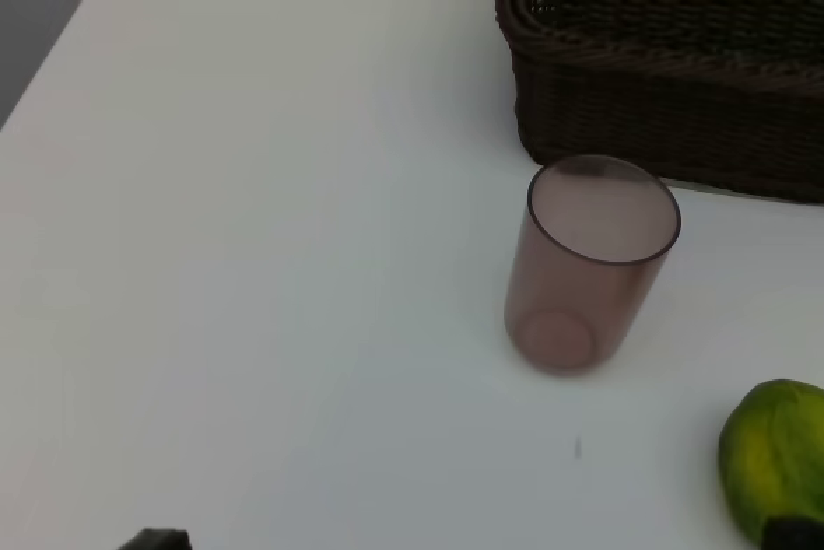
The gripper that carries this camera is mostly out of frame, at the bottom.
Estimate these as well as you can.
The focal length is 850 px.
- How long is a straight line from the fingertips to the green fruit seen at 791,444? Use cm. Roughly is fine. Just the number.
= 28
- To point the jaws dead-on at the dark brown basket seen at 753,97, how much should they move horizontally and vertically in the gripper frame? Use cm. Roughly is fine. Just the number. Count right and up as positive.
= (16, 2)
- For alignment with the mauve cup seen at 602,224, what lateral step should the arm take? Use cm. Roughly is fine. Just the number. Positive means right.
= 7
- how far is the dark brown basket seen at 753,97 in front of gripper along the direction its pointing
Use cm. Roughly is fine. Just the number.
= 37
